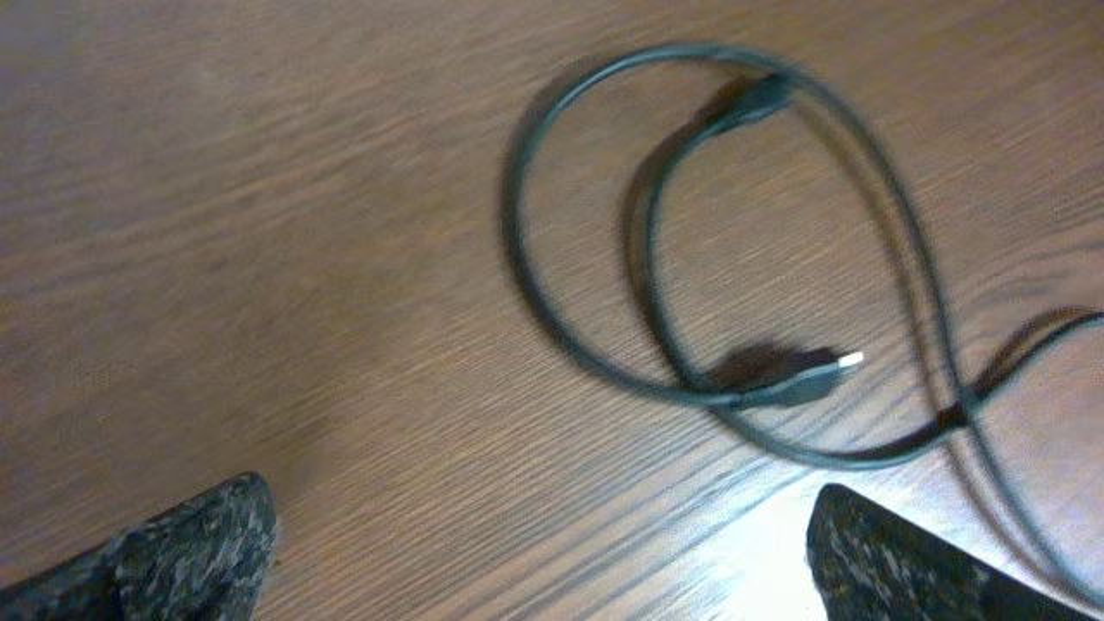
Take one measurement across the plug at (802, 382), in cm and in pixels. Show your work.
Physical span ≈ 1.7 cm
Edge pixels: (795, 356), (808, 401)
Span in the image = √((808 - 795)² + (401 - 356)²) = 47 px
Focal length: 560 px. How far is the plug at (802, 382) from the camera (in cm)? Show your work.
Depth = focal length × physical span / span in the image = 560 × 1.7 / 47 = 20.3 cm
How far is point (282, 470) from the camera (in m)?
0.166
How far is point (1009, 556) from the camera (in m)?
0.218
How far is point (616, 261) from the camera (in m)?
0.209
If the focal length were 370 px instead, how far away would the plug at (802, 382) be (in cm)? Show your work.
Depth = focal length × physical span / span in the image = 370 × 1.7 / 47 = 13.4 cm
